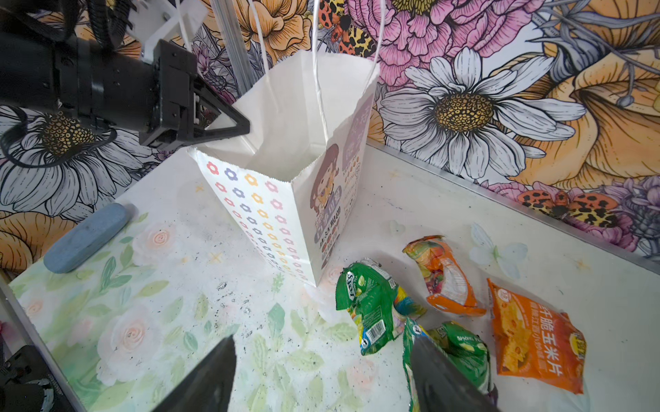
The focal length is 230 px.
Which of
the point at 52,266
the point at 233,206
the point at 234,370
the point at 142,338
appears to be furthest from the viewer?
the point at 52,266

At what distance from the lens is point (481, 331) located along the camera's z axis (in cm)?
38.0

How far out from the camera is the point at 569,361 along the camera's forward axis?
0.33 meters

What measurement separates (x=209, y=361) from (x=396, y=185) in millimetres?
513

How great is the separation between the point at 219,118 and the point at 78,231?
1.485 feet

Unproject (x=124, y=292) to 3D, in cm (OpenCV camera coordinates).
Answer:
(-38.1, 13.3, 44.1)

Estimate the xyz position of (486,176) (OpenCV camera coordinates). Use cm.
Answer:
(36.6, -8.8, 51.6)

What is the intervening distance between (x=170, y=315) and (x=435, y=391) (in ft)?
1.56

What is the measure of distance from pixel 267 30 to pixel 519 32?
1.774 ft

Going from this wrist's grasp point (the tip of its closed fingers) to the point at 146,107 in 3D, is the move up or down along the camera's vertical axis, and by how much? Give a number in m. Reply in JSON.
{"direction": "up", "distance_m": 0.140}

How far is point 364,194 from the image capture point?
0.53 m

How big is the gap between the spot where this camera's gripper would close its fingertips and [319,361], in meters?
0.32

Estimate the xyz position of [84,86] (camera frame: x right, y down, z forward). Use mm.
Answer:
(-177, -92, 172)

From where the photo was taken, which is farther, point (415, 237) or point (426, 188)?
point (426, 188)

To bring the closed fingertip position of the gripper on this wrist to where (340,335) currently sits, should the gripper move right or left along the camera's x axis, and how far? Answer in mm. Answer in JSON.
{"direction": "right", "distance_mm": 30}

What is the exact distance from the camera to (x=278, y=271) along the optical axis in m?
0.45

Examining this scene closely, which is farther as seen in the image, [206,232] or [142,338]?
[206,232]

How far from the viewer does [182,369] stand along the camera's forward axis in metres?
0.37

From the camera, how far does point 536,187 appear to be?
18.57 inches

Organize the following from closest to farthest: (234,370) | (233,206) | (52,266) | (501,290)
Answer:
(234,370)
(233,206)
(501,290)
(52,266)

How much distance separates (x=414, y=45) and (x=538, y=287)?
46.6 cm

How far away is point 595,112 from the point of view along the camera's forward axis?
0.35m

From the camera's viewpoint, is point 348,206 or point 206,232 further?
point 206,232

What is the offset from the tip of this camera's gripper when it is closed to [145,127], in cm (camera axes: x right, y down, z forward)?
(-15.9, -12.8, 11.4)

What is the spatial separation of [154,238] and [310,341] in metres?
0.39

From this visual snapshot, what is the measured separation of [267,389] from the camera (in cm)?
35.5

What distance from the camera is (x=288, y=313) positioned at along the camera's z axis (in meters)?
0.41
